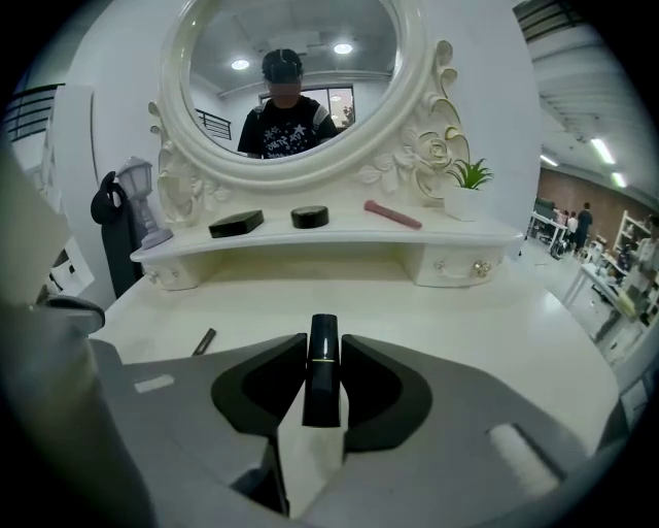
Q: What distance is the black lipstick @ (321, 372) from the camera at? Tell me briefly.
A: That's 3.6 in.
Q: How far does the camera sit from the round compact @ (310, 218)? Tell me briefly.
A: That's 7.1 in.
Q: What's the range from the camera to the pink stick @ (391, 216)? Tell me briefly.
A: Roughly 7.4 in.
Q: Compare the depth of the surface at (415, 320) and the surface at (366, 197). Which is farther? Tell me briefly.
A: My answer is the surface at (366, 197).
Q: Depth-wise, which is further back, the black compact @ (235, 224) or the surface at (195, 289)? Tell me briefly.
A: It's the surface at (195, 289).
Q: Estimate the distance between the camera and the surface at (407, 293). Tell me briefly.
A: Maybe 7.9 in.
Q: How far from the round compact @ (310, 218) is the black lipstick @ (321, 372)? Tell me briefly.
A: Straight line: 6.1 in.
Q: the depth at the surface at (338, 238)? Tell me briefly.
A: It's about 6.7 in away.
